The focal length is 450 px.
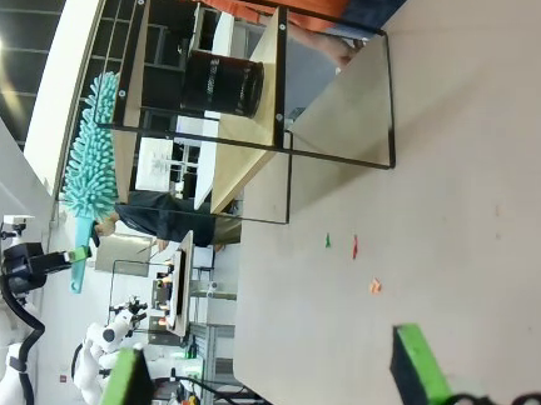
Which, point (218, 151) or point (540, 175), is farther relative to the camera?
point (218, 151)

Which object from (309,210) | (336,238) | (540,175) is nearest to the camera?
(540,175)

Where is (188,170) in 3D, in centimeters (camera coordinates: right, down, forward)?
(-97.3, -38.1, 528.5)

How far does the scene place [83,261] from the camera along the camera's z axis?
0.77 m

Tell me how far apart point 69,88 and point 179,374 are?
426.0 cm

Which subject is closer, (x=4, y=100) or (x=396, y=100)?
(x=396, y=100)

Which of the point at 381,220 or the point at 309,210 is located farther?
the point at 309,210

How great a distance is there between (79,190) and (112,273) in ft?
16.89

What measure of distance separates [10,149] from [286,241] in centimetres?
390.3

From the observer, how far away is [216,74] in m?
0.56

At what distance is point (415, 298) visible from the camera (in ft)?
1.55

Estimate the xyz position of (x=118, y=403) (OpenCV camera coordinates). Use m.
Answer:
(-0.040, 0.053, 0.106)

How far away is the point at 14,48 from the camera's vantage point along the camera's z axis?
4.99m

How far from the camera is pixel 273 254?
38.58 inches

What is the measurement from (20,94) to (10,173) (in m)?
1.63

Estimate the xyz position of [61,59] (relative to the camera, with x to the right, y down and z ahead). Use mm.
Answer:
(-2676, -1860, 5181)

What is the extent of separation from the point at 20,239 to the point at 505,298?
829 mm

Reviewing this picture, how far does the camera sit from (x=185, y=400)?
8.135 feet

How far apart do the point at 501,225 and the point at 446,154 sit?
0.12 m

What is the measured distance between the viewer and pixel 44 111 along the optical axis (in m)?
5.09

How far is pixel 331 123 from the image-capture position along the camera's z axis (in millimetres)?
766

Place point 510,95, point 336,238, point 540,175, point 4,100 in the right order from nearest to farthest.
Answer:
1. point 540,175
2. point 510,95
3. point 336,238
4. point 4,100

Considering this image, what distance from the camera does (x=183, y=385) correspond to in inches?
97.54
